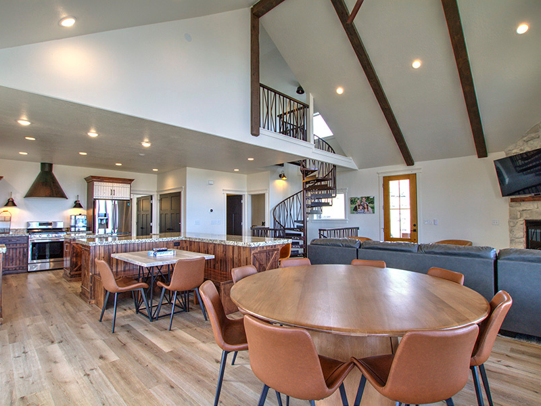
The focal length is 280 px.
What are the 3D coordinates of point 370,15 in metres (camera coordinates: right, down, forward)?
(1.63, -3.06, 4.56)

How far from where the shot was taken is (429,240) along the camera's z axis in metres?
6.55

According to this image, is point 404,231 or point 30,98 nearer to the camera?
point 30,98

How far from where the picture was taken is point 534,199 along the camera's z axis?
16.2 feet

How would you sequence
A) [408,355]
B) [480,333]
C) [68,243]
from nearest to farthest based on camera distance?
[408,355] → [480,333] → [68,243]

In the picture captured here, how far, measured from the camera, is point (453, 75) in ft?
15.6

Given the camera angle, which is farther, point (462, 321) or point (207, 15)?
point (207, 15)

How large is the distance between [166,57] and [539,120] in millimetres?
6293

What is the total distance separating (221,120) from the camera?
4.42m

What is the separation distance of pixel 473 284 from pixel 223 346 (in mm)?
2835

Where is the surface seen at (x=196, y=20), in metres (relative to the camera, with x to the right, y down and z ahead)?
(-1.11, -2.73, 4.17)

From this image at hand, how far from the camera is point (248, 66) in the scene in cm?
486

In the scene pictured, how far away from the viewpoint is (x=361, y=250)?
155 inches

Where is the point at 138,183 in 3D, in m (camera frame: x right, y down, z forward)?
(-3.91, -0.58, 8.29)

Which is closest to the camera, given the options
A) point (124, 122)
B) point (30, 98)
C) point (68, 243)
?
point (30, 98)

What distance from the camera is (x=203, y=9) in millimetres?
3907

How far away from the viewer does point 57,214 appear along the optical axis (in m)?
7.00

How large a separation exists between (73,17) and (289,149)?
3830mm

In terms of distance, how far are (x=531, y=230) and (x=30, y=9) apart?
747cm

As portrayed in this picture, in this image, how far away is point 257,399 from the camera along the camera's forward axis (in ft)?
6.38

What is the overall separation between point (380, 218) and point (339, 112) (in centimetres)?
292

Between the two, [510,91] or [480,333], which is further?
[510,91]

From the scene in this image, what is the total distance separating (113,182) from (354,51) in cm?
642
